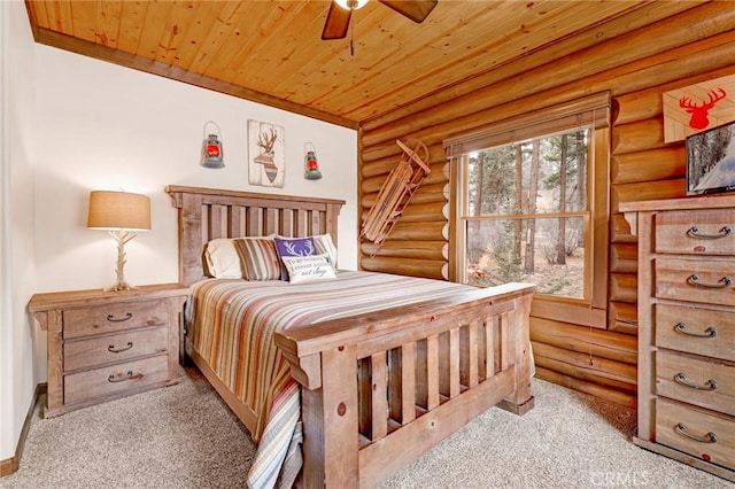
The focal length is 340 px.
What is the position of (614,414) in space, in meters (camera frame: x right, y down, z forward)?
(1.53, 1.06, 2.08)

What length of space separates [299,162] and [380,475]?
3223mm

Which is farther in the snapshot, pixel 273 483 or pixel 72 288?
pixel 72 288

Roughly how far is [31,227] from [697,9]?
14.2 feet

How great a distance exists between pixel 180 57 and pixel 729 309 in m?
3.91

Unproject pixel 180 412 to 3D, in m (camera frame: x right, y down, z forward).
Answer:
(-1.16, 1.05, 2.09)

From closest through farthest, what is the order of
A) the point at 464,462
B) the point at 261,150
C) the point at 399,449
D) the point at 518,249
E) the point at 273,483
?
the point at 273,483
the point at 399,449
the point at 464,462
the point at 518,249
the point at 261,150

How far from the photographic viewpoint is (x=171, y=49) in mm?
2695

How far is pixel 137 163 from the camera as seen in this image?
2801mm

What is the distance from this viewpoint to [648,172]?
6.93 ft

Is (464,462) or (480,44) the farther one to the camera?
(480,44)

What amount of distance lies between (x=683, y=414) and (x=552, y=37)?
2494mm

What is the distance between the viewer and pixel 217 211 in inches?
124

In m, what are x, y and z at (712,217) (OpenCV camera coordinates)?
(1.58, -0.12, 1.54)

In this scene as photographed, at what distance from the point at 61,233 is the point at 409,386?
108 inches

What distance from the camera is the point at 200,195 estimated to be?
3.00 meters

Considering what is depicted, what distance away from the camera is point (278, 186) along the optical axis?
365 cm

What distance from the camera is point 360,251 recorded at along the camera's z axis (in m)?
4.38

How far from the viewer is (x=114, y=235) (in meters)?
2.65

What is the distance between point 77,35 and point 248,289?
91.0 inches

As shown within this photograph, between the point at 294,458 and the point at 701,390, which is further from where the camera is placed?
the point at 701,390

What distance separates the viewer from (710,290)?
156 cm

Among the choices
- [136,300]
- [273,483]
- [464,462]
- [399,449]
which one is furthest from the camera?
[136,300]
